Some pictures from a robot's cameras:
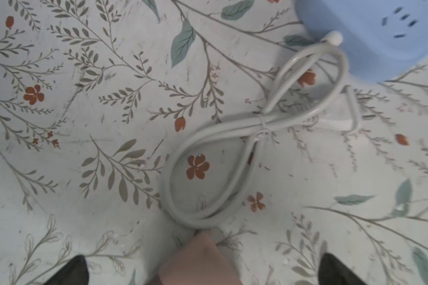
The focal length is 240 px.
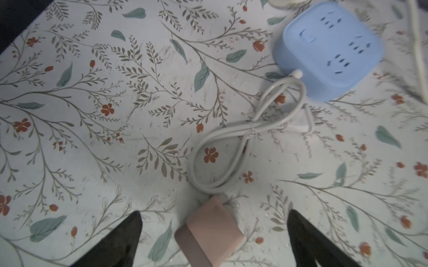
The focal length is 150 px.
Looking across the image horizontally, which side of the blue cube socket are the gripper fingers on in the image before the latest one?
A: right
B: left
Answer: B: left
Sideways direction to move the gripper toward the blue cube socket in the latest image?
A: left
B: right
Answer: B: right
